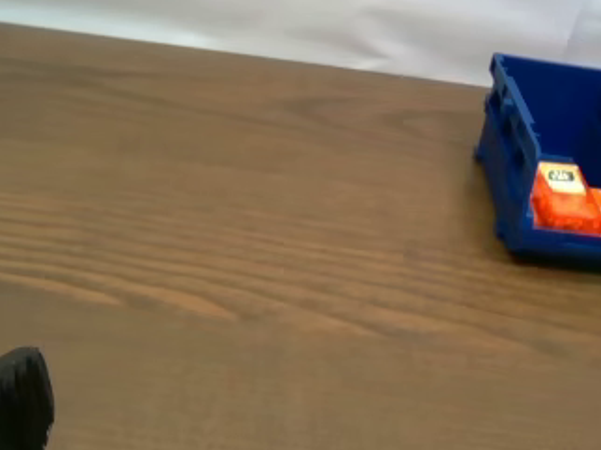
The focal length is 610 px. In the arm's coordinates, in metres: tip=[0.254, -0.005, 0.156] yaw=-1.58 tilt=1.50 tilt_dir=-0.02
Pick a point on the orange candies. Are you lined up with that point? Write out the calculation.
Orange candies: at (573, 200)
Where the gripper would land if it went straight down: below the image
Error right in the image: about 0.159 m
Error up in the image: about 0.268 m
Image right, in the arm's axes = (cos(yaw), sin(yaw)) = (cos(-1.58), sin(-1.58)) = (-0.009, -1.000)
Image up, in the arm's axes = (-sin(yaw), cos(yaw)) = (1.000, -0.009)
Move = error right * image right + error up * image up = 0.159 * (-0.009, -1.000) + 0.268 * (1.000, -0.009) = (0.267, -0.161) m
New position = tip + move = (0.254, -0.005) + (0.267, -0.161) = (0.521, -0.166) m
Length of the move = sqrt(0.267^2 + (-0.161)^2) = 0.312 m
Lined up (within 0.02 m)? 0.312 >= 0.02, so no
